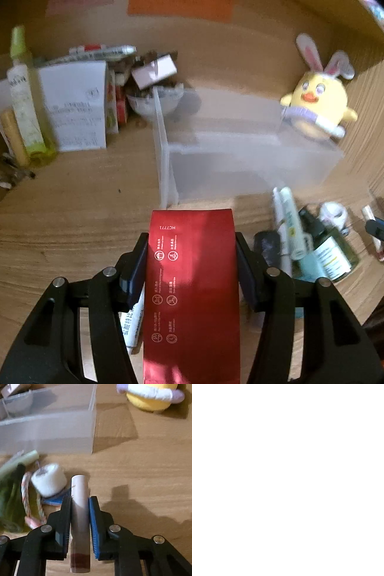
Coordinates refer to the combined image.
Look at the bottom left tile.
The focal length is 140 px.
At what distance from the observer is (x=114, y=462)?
0.20 meters

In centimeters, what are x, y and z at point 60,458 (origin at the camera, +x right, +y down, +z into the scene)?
(-5.6, -3.4, 22.0)

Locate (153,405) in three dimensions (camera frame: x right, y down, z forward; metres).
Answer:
(0.127, -0.152, 0.258)

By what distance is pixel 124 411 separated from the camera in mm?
310

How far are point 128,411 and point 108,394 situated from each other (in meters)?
0.13

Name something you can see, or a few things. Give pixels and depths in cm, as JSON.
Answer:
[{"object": "white lip gloss tube", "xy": [80, 511], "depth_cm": 10.5}, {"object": "green bottle", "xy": [9, 504], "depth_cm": 12.7}]

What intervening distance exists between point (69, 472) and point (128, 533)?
5.56 inches

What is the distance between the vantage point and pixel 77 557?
8.7cm

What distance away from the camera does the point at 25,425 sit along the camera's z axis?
177mm

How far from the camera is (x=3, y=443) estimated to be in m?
0.21

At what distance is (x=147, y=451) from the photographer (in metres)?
0.21

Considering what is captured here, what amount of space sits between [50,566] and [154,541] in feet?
0.34

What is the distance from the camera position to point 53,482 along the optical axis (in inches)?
6.06

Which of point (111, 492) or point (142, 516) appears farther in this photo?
point (111, 492)

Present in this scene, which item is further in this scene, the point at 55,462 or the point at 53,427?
the point at 55,462

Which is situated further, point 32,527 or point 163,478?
point 163,478

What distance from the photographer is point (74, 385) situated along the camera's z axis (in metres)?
0.26

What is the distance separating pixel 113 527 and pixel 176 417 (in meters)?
0.32
